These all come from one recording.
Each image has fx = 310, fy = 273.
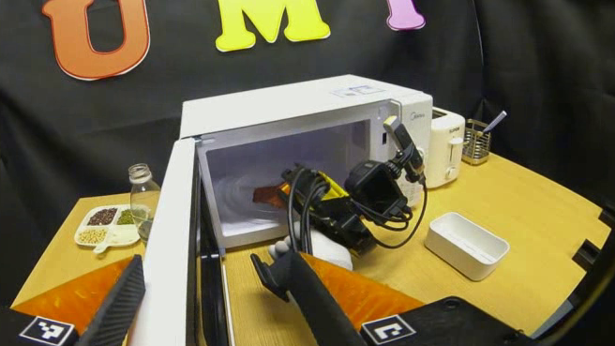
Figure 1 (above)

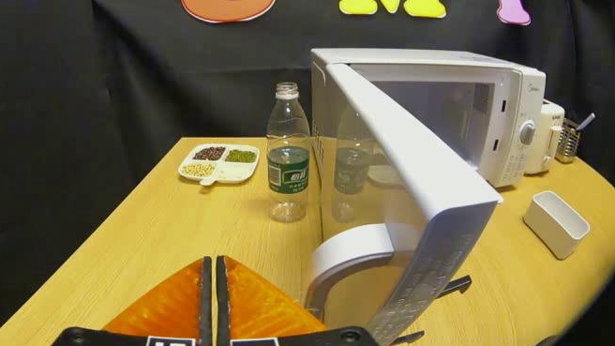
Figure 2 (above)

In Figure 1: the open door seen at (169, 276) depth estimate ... 14.0 centimeters.
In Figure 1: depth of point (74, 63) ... 54.1 centimeters.
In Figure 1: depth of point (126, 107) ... 65.0 centimeters.
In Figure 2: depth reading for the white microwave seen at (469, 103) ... 50.1 centimeters.
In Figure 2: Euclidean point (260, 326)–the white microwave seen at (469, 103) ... 56.0 centimeters.
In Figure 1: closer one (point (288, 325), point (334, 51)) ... Point (288, 325).
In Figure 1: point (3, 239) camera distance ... 48.0 centimeters.
